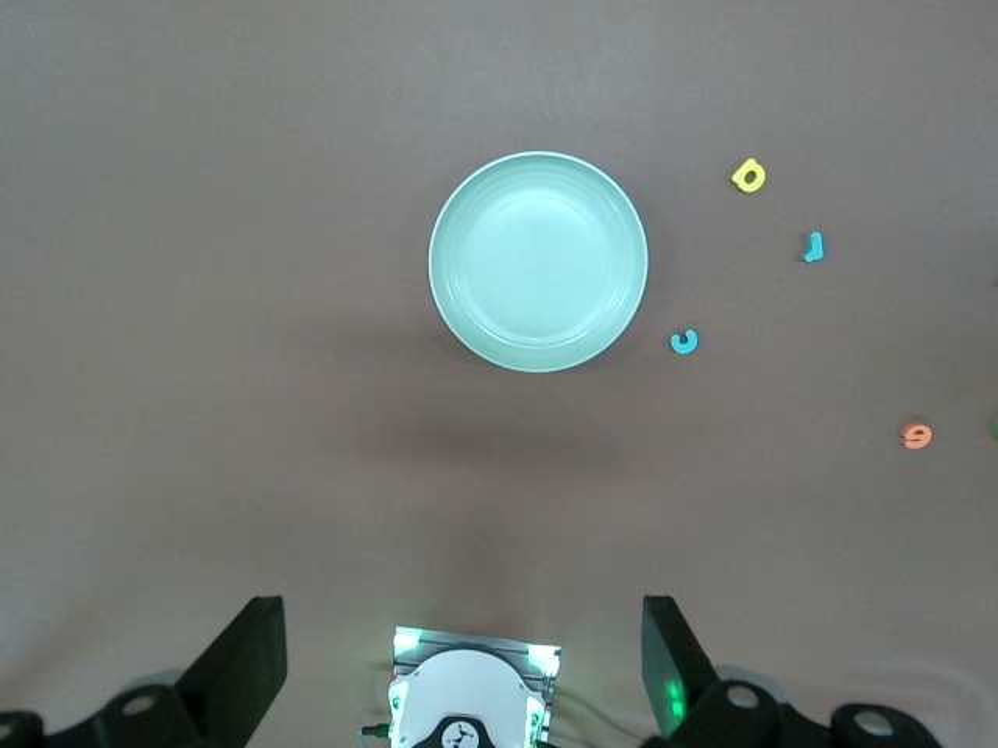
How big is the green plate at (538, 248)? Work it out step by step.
Real span ≈ 19.6 cm
Edges: (537, 151), (537, 371)
Span in pixels = 371 − 151 = 220 px
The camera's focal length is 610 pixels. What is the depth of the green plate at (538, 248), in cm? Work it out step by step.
Distance = focal length × real span ÷ span in pixels = 610 × 19.6 ÷ 220 = 54.3 cm
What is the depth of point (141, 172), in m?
0.554
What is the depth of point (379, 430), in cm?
62.3
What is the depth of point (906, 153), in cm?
52.4
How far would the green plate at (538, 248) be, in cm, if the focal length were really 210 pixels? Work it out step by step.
Distance = focal length × real span ÷ span in pixels = 210 × 19.6 ÷ 220 = 18.7 cm
